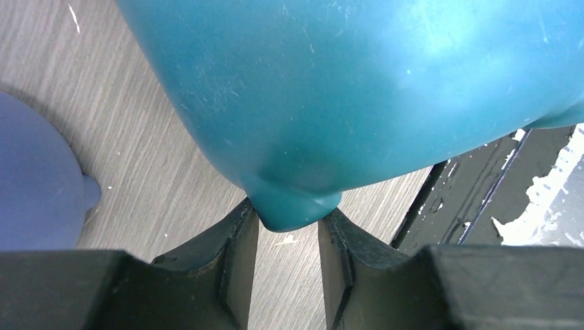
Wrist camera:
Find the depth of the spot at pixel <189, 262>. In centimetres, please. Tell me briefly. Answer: The spot at pixel <189, 262> is at a depth of 6.7 cm.
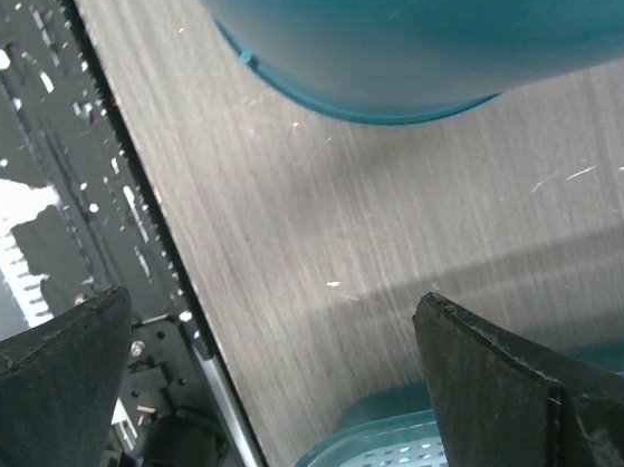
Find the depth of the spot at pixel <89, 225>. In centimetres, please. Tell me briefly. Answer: The spot at pixel <89, 225> is at a depth of 33.5 cm.
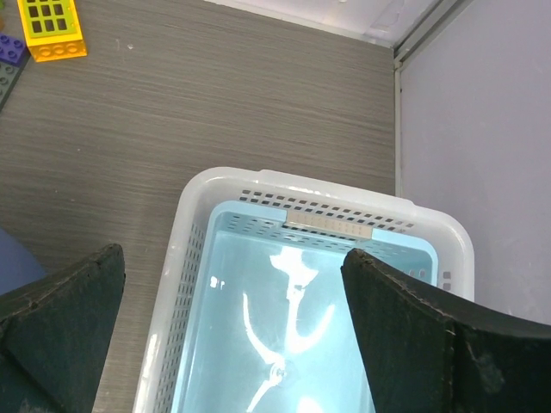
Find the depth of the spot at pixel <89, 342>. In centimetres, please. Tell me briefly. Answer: The spot at pixel <89, 342> is at a depth of 10.9 cm.
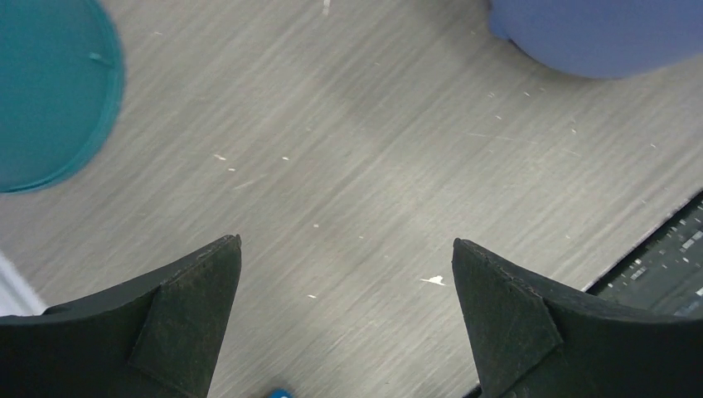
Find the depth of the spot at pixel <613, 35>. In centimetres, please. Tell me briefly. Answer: The spot at pixel <613, 35> is at a depth of 23.2 cm.
